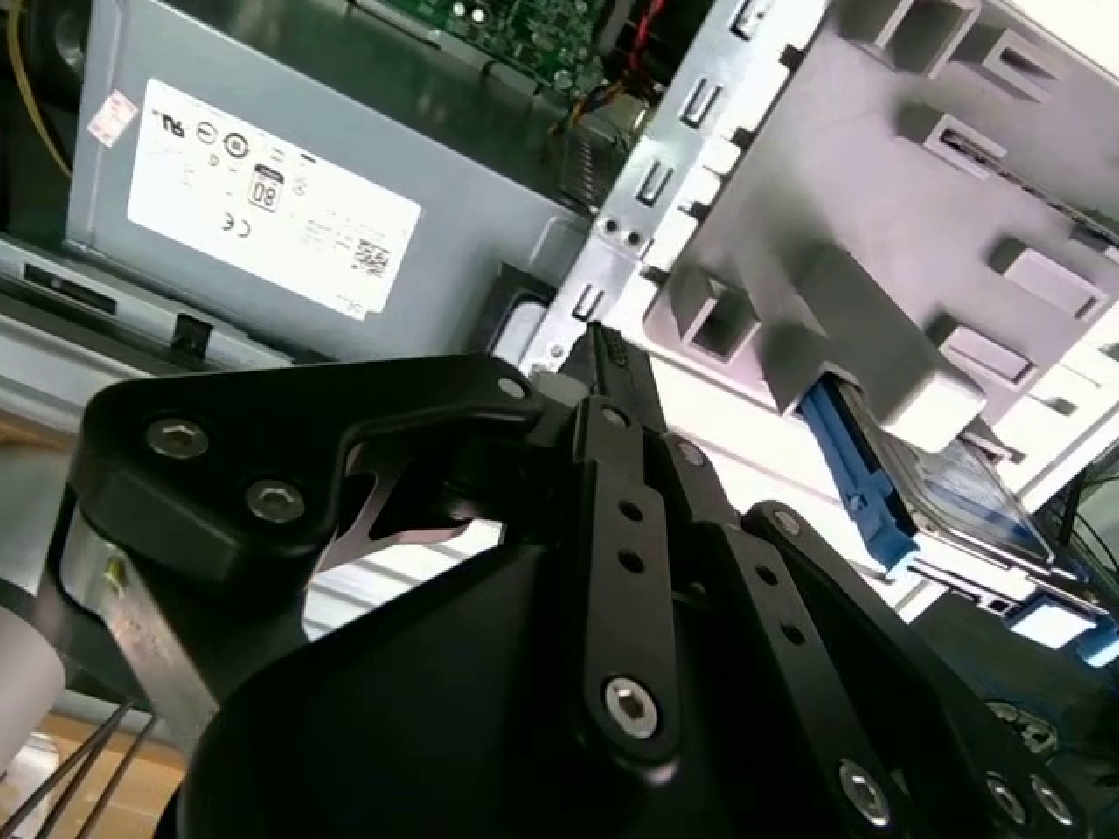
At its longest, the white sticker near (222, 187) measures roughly 3.0 inches.
